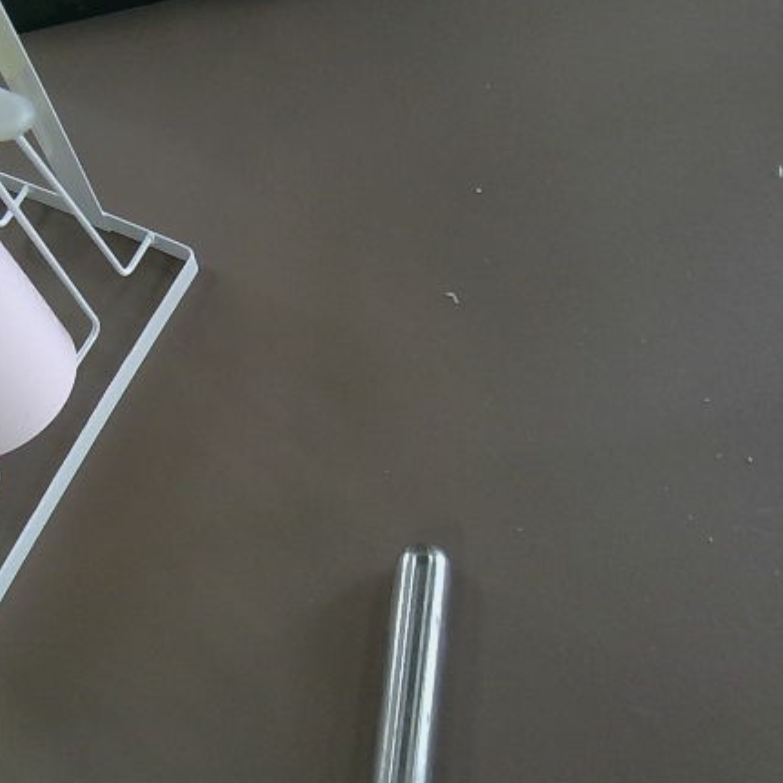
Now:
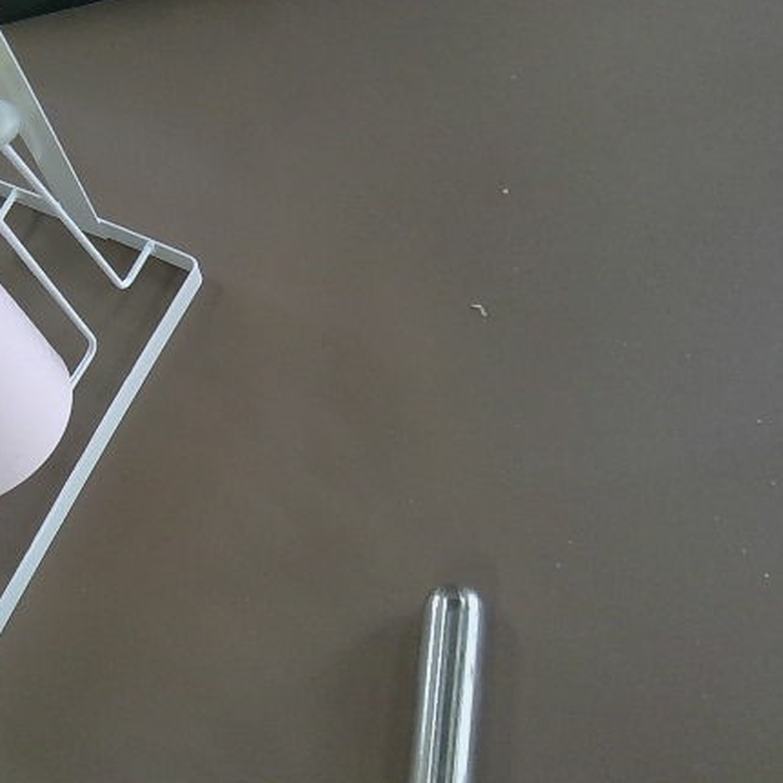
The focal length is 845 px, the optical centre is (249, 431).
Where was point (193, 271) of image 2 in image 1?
[189, 261]
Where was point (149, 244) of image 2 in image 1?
[150, 235]
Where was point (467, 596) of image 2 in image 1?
[435, 553]
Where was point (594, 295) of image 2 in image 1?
[558, 285]
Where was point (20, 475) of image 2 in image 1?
[29, 432]
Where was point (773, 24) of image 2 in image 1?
[729, 39]
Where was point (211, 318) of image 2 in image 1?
[206, 304]
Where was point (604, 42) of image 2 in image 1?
[572, 55]
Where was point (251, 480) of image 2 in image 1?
[240, 451]
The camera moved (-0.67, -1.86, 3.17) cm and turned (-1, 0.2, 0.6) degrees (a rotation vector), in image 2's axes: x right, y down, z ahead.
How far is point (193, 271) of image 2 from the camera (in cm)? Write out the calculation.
Match in image 1: (189, 261)
Lens distortion: small
Without the rotation = (189, 261) rotated by (1, -0.2, -0.6) degrees = (184, 246)
Disparity in y = 246 − 271 = -25 px
Pixels from centre = 246 − 431 = -185 px
Depth = (focal length × move down − pixels from centre × move ahead) ÷ disparity = (845 × (-1.86) − (-185) × 3.17) ÷ (-25) = (-1571.7 − (-586.45)) ÷ (-25) = -985.25 ÷ (-25) = 39.4 cm
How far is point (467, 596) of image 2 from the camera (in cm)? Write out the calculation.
Match in image 1: (435, 553)
Lens distortion: small
Without the rotation = (435, 553) rotated by (1, -0.2, -0.6) degrees = (433, 536)
Disparity in y = 536 − 596 = -60 px
Pixels from centre = 536 − 431 = 105 px
Depth = (focal length × move down − pixels from centre × move ahead) ÷ disparity = (845 × (-1.86) − 105 × 3.17) ÷ (-60) = (-1571.7 − 332.85) ÷ (-60) = -1904.55 ÷ (-60) = 31.7 cm
